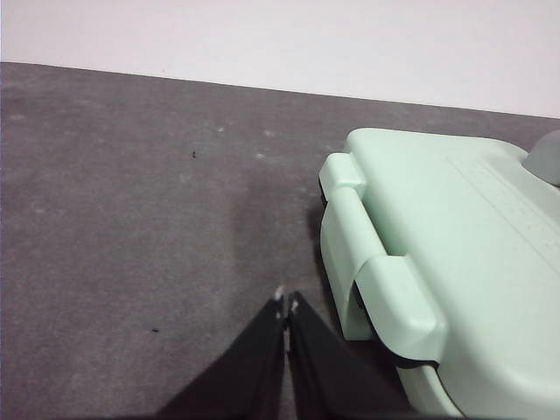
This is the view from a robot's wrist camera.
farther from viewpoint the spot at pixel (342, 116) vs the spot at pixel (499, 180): The spot at pixel (342, 116)
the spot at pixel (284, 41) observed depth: 646 millimetres
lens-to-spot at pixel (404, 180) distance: 271 millimetres
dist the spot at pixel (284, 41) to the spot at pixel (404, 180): 461 millimetres
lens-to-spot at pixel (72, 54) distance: 610 millimetres
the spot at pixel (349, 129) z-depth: 581 millimetres
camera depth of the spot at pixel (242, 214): 362 millimetres
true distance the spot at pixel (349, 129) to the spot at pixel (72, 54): 438 millimetres
